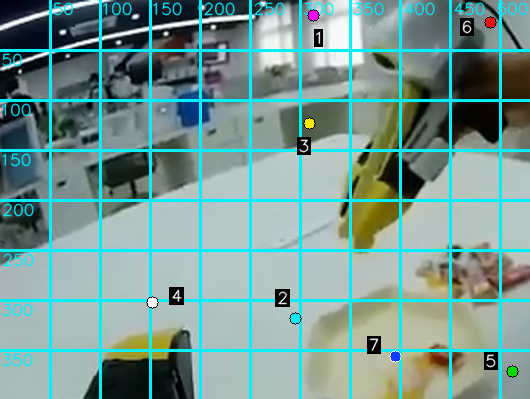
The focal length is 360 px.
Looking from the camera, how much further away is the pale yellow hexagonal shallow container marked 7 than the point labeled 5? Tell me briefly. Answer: 8.3 cm, approximately.
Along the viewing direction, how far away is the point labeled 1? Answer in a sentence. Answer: Its depth is about 569.4 cm.
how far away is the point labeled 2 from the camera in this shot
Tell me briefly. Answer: 49.9 cm or so.
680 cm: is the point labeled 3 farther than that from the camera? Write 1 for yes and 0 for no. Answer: 0
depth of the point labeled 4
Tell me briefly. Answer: 61.0 cm, roughly.
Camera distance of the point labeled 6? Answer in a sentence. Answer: The point labeled 6 sits about 366.1 cm away.
